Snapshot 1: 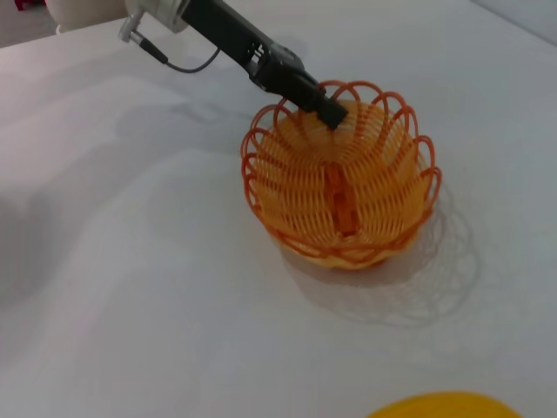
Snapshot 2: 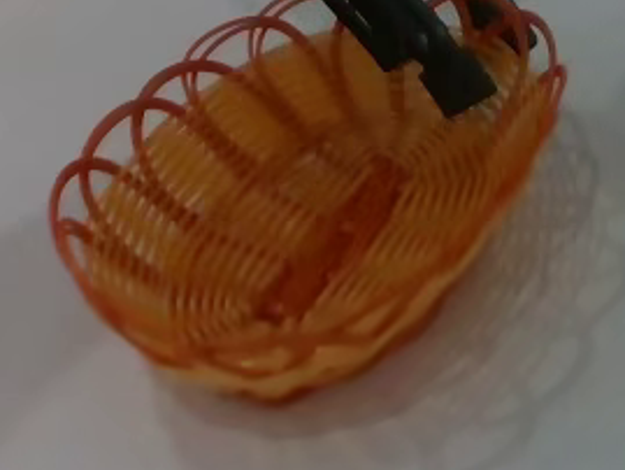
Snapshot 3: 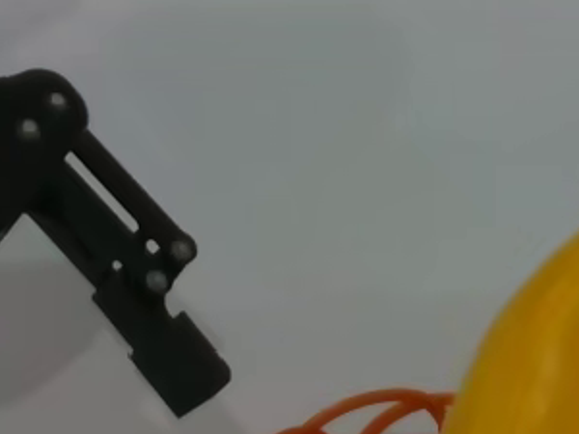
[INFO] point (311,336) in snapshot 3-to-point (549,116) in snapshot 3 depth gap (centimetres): 8
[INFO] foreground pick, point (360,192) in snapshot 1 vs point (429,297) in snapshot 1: point (429,297) in snapshot 1
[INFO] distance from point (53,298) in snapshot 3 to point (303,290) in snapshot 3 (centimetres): 7
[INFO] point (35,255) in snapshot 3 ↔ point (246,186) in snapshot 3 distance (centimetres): 7
